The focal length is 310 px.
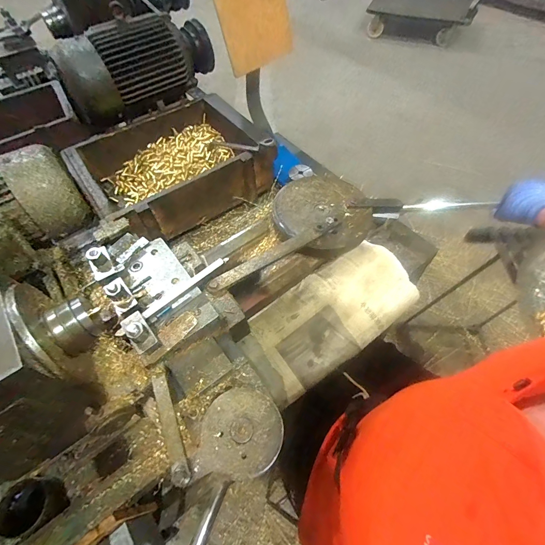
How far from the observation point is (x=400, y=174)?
6.719 feet

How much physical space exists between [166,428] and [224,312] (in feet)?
0.576

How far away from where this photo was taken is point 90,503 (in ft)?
1.617

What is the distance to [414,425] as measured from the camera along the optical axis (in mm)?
314

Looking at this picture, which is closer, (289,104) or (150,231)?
(150,231)

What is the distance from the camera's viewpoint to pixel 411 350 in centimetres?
133.5

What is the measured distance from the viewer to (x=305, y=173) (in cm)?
76.1

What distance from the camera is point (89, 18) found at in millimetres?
921

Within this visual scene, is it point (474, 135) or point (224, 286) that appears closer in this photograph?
point (224, 286)

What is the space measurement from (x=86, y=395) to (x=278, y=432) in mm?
249

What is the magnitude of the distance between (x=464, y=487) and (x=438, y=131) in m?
2.356

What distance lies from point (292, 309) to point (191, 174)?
16.90 inches

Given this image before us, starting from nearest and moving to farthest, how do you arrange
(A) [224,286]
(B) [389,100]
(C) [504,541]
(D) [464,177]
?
(C) [504,541], (A) [224,286], (D) [464,177], (B) [389,100]

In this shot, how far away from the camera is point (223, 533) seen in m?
1.046

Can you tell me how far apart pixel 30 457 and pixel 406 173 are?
2.198 meters

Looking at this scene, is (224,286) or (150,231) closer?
(224,286)

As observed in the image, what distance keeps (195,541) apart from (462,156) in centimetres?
231.6

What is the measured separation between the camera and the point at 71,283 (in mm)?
628

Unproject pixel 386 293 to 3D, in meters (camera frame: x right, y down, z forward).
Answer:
(0.230, 0.043, 0.629)

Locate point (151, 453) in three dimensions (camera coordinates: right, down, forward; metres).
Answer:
(-0.204, 0.306, 0.529)

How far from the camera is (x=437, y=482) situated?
21.7 cm

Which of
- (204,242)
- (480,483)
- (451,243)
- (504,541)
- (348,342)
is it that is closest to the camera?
(504,541)

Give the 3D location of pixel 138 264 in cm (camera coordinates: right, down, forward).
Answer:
(-20.7, -1.3, 48.3)
